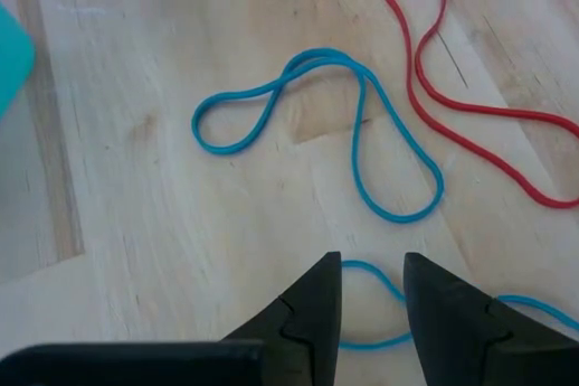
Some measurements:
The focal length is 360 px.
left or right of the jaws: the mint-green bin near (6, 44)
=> left
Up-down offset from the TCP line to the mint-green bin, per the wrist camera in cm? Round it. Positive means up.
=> +7
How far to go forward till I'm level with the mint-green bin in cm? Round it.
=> 6
